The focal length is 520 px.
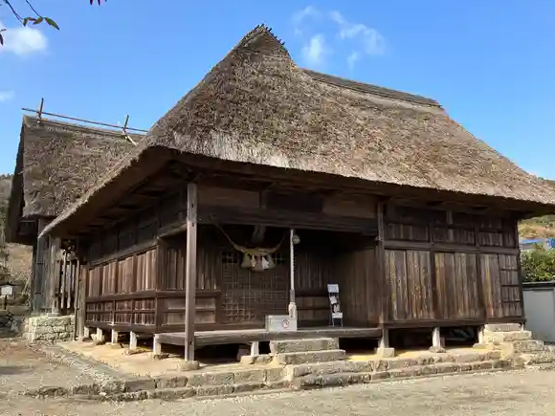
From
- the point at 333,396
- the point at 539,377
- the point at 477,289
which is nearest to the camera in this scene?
the point at 333,396

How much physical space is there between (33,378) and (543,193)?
10696 millimetres

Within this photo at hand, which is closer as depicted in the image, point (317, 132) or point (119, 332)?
point (317, 132)

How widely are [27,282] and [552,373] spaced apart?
3148 cm

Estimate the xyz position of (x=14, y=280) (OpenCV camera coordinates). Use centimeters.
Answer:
(-1692, 469, 3355)

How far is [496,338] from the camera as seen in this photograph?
35.9 feet

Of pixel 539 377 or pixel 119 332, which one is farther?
pixel 119 332

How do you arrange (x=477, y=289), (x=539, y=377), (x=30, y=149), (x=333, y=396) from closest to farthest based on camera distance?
(x=333, y=396), (x=539, y=377), (x=477, y=289), (x=30, y=149)

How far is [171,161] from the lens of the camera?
25.8ft

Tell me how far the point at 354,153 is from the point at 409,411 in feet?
15.5

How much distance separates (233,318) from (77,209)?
3923 millimetres

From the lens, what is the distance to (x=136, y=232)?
11.3 m

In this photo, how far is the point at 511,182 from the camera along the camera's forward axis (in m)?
11.3

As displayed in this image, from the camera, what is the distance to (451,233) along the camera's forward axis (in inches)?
436

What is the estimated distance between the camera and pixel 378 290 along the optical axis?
10011 millimetres

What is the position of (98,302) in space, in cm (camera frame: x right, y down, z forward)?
(-484, 256, 1400)

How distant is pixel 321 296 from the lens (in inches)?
448

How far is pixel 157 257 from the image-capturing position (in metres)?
9.72

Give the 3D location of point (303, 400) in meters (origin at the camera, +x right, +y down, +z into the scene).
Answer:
(0.35, 2.58, 6.90)

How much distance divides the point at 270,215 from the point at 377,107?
5.29 metres

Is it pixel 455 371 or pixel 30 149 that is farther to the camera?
pixel 30 149

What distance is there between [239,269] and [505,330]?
234 inches

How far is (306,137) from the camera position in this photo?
358 inches
